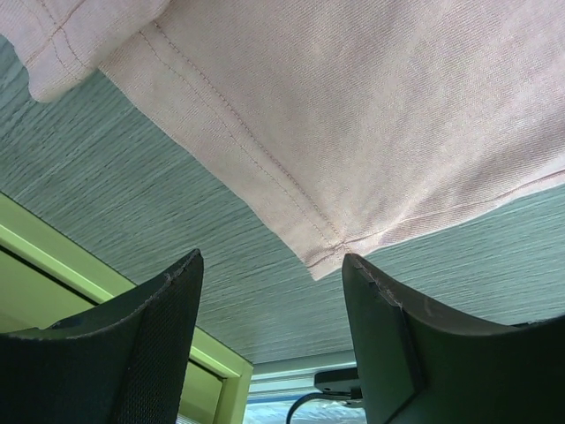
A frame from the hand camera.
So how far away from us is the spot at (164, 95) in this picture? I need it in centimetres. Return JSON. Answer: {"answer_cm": 13.3}
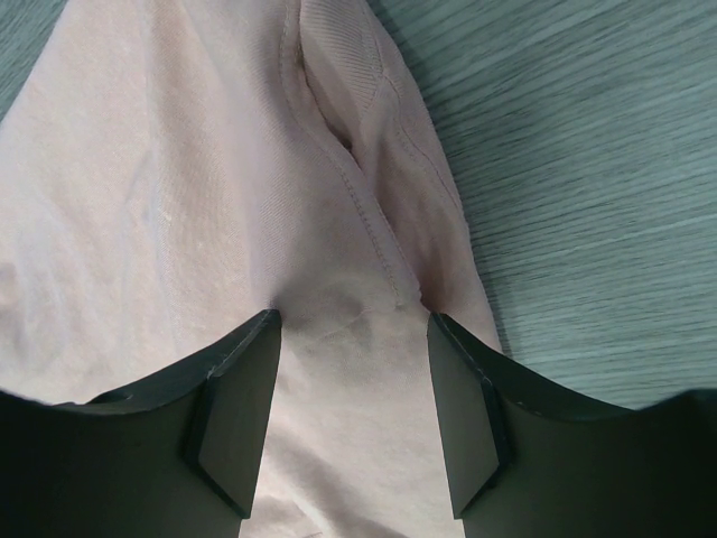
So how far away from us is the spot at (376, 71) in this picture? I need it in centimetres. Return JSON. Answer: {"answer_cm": 12.2}
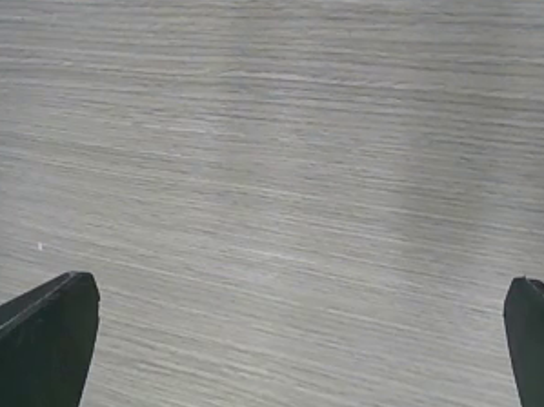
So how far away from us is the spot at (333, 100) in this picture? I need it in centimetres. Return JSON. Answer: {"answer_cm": 31.7}
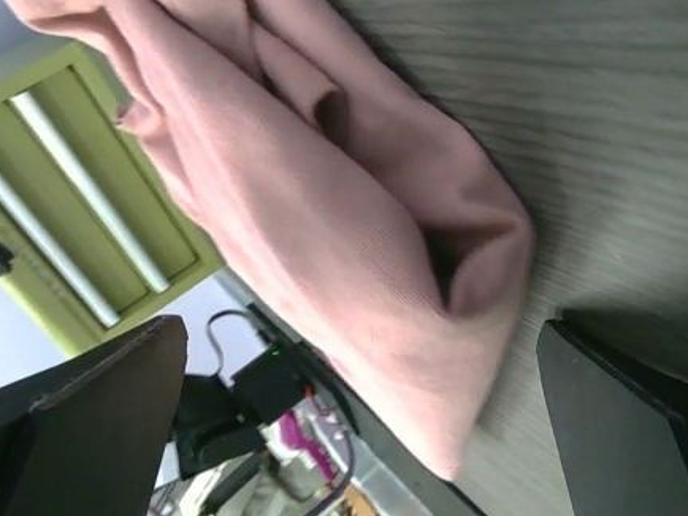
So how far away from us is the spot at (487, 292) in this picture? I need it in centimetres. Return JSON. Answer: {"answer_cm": 12.4}
